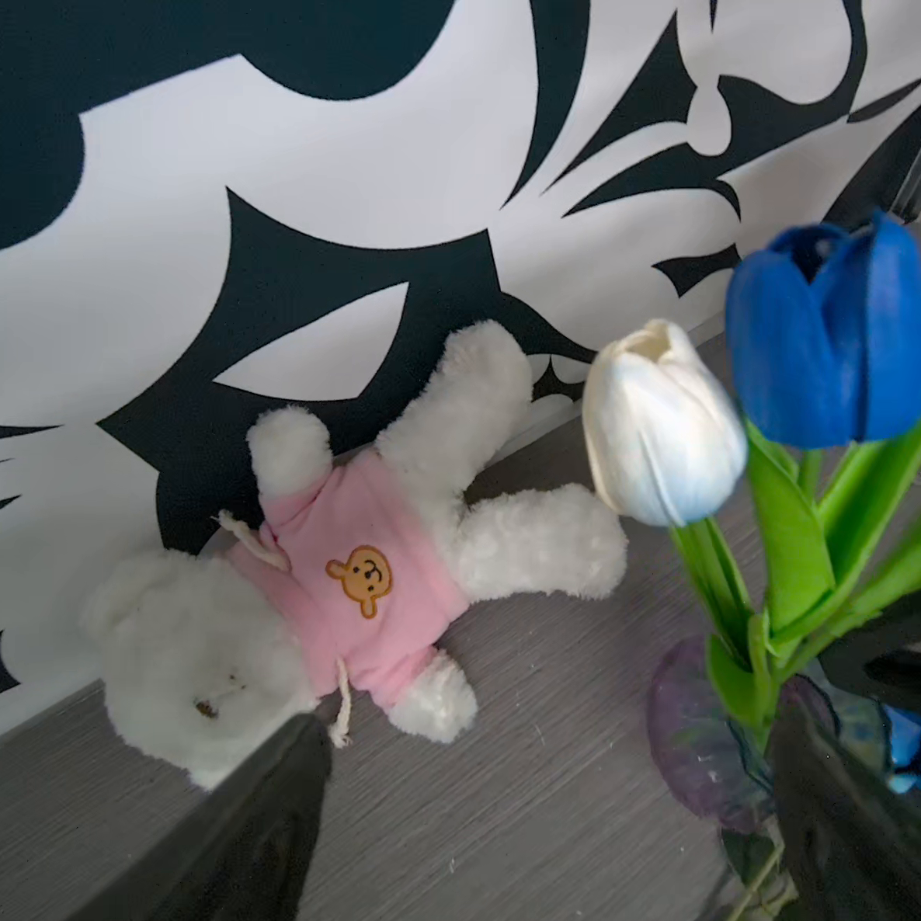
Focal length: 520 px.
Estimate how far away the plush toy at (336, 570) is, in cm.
29.7
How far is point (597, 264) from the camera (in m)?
0.39
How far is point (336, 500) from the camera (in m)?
0.31
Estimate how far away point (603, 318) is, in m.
0.44
